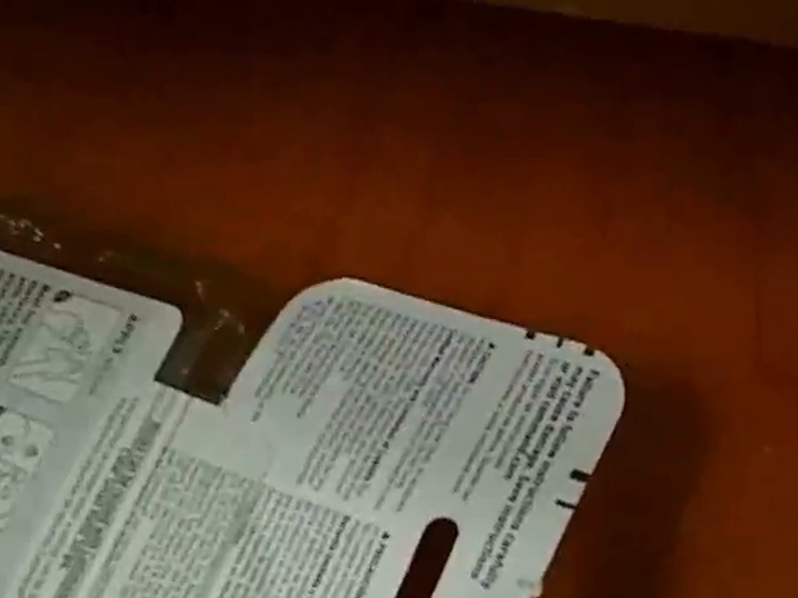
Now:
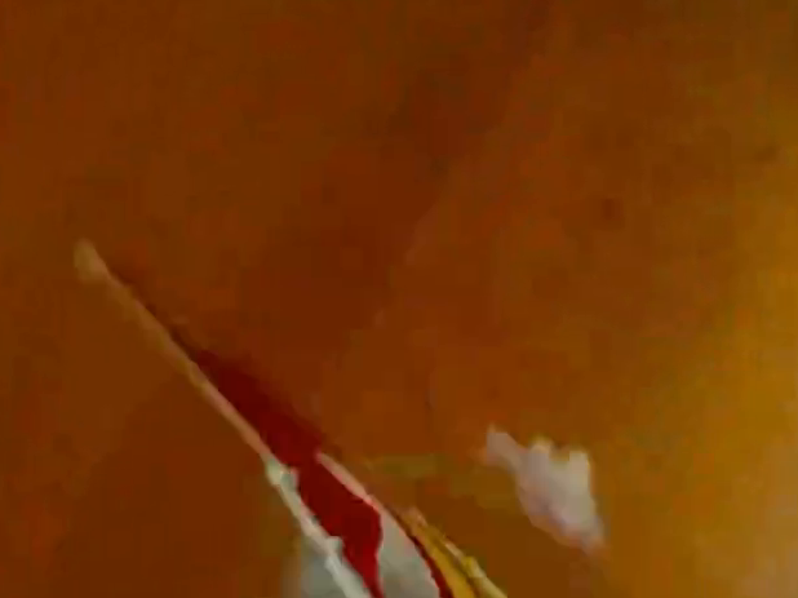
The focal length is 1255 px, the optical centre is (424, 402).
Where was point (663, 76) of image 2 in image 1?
out of view
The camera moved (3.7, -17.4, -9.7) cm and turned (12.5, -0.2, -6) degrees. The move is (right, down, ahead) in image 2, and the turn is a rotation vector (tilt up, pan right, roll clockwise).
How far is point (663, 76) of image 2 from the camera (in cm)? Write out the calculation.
Same point in image 1: out of view, so can't triangulate
Depth by eye ≈ 38.9 cm
